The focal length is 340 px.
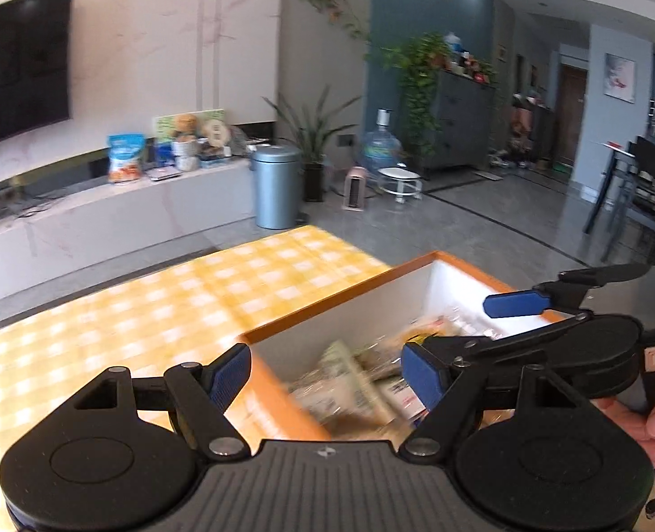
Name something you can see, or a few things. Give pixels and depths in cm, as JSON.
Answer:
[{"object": "yellow checked tablecloth", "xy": [145, 311], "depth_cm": 44.4}, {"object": "orange-rimmed white box", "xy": [324, 304], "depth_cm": 32.1}]

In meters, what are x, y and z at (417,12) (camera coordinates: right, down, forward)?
(0.731, -2.050, 2.061)

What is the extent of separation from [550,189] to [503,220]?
5.436 ft

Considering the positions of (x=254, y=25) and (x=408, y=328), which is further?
(x=254, y=25)

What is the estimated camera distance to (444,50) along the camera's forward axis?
218.8 cm

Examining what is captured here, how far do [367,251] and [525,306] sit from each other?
51.75 inches

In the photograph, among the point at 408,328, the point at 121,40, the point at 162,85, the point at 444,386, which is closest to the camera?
the point at 444,386

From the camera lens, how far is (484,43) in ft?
8.962

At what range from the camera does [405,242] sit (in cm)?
161.8

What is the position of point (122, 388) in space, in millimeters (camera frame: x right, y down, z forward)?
(-56, 34, 75)

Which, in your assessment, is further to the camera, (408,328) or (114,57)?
(114,57)

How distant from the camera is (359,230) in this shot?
170.7 centimetres

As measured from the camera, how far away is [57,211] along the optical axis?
1073 mm

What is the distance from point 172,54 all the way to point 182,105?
0.285 m

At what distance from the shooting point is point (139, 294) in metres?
0.477

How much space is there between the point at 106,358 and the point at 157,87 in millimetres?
1498

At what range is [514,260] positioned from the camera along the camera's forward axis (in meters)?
1.525

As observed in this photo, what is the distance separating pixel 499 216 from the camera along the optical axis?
6.770 feet
